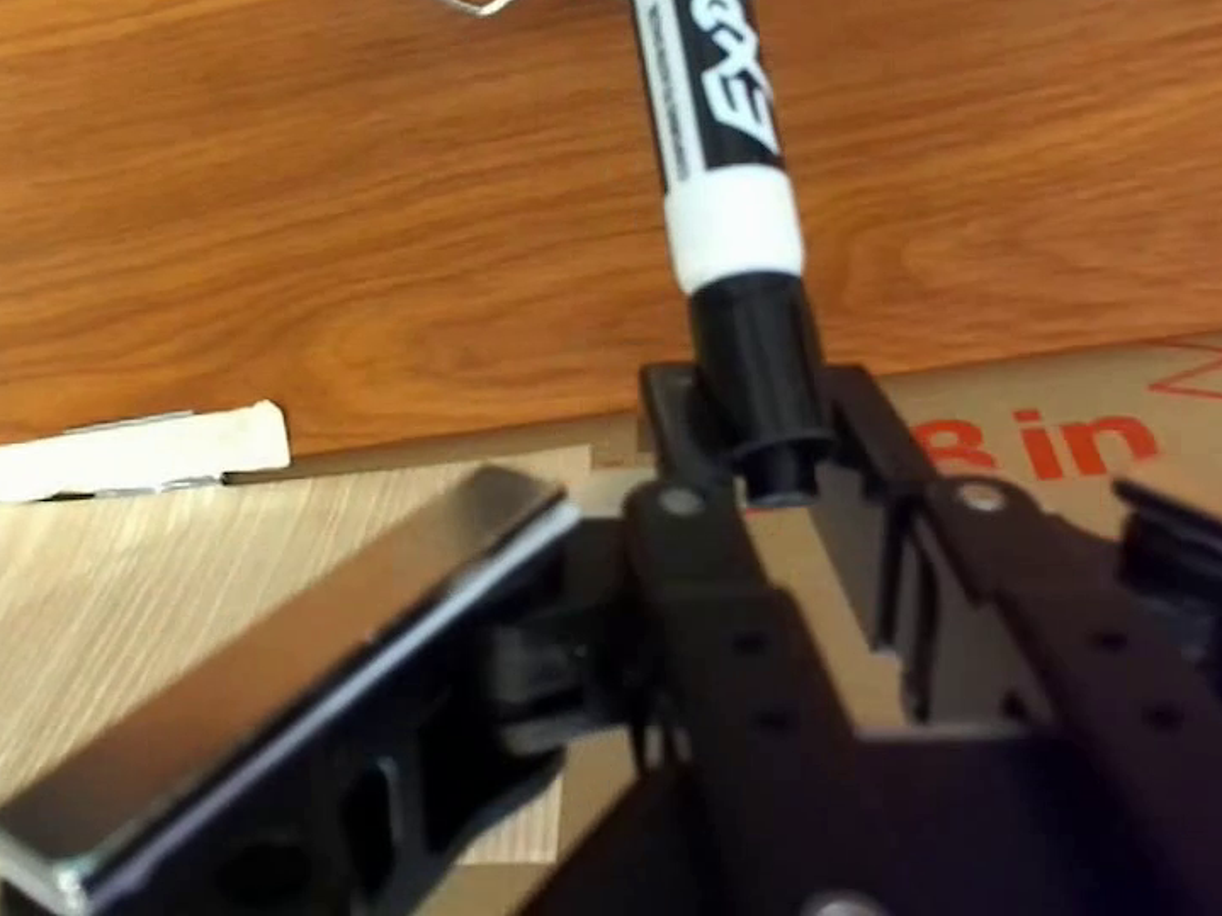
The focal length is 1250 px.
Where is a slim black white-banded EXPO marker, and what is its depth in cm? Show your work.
Pixel: (711, 97)
Edges: (651, 116), (773, 93)
Size in the image = sqrt((773 - 651)^2 + (116 - 93)^2) = 124 px
True size: about 1.8 cm
Depth = focal length * true size / size in the image = 1250 * 1.8 / 124 = 18.1 cm
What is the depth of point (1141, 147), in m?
0.35
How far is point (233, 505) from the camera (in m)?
0.42
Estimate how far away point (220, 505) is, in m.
0.42
